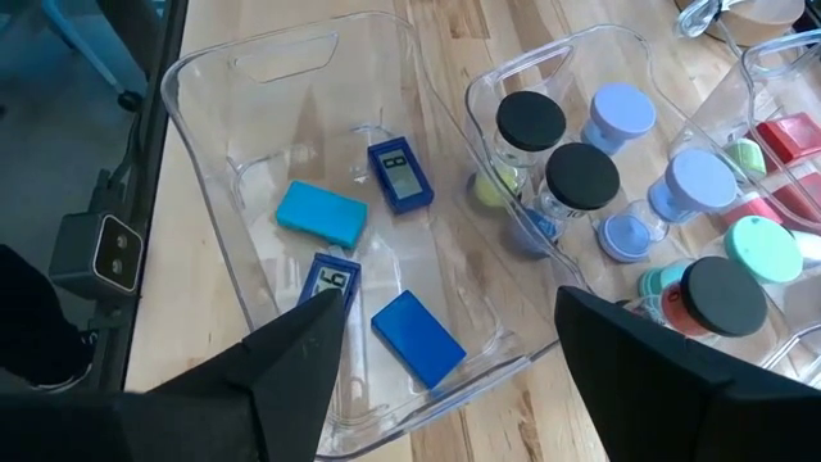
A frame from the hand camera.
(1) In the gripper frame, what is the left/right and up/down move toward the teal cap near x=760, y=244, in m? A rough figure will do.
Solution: 0.20 m right, 0.04 m down
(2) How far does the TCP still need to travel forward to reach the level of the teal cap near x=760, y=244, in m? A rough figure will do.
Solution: 0.14 m
